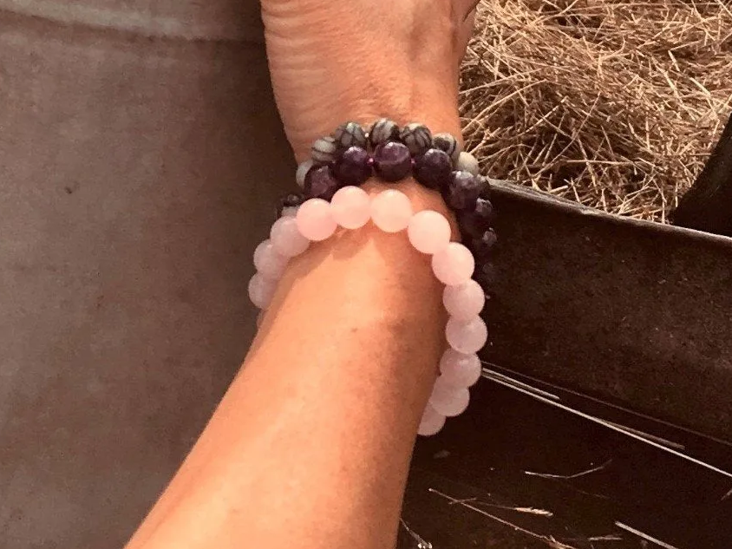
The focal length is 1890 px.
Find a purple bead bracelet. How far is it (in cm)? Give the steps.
Location: (399, 165)
Edges: (314, 141), (491, 208)
Apparent size = √((491 - 314)² + (208 - 141)²) = 189 px
Real size ≈ 5.6 cm
Distance = focal length · real size / apparent size = 1890 · 5.6 / 189 = 56.0 cm
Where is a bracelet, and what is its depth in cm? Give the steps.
Location: (421, 239)
Edges: (290, 205), (481, 365)
Apparent size = √((481 - 290)² + (365 - 205)²) = 249 px
Real size ≈ 7.5 cm
Distance = focal length · real size / apparent size = 1890 · 7.5 / 249 = 56.9 cm
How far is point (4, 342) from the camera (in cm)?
60.8
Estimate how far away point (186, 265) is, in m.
0.613
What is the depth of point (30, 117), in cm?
58.5
